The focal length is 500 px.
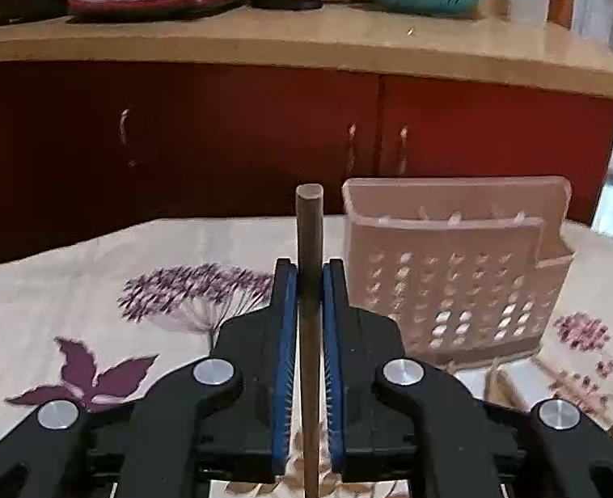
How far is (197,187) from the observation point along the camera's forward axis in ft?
2.613

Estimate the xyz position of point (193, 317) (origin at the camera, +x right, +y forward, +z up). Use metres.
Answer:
(-0.103, 0.452, -0.065)

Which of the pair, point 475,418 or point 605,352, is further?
point 605,352

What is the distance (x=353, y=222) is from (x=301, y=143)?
42.5 cm

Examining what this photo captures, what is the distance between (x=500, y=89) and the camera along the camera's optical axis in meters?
0.630

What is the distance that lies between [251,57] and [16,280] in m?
0.424

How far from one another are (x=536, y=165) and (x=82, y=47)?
728mm

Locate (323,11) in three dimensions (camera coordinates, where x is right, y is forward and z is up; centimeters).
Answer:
(3.2, 89.3, 46.0)

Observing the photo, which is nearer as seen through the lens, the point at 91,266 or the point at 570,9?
the point at 91,266

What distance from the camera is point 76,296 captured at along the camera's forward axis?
465 mm

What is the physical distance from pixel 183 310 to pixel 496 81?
48.7 cm

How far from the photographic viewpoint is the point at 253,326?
0.102m

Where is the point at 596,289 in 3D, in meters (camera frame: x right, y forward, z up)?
(0.315, 0.483, -0.058)

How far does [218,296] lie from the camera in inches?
18.93

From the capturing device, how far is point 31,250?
0.950 m

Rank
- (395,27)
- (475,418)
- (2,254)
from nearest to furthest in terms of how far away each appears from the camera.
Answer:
1. (475,418)
2. (395,27)
3. (2,254)

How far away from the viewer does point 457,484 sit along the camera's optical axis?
2.42 inches

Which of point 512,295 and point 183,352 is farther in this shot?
point 183,352

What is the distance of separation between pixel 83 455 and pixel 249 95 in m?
0.678

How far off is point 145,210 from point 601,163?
0.759m

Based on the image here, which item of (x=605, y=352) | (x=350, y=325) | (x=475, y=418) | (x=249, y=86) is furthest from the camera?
(x=249, y=86)

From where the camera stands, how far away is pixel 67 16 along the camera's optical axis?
0.873m

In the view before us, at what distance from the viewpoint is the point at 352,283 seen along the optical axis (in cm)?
35.6
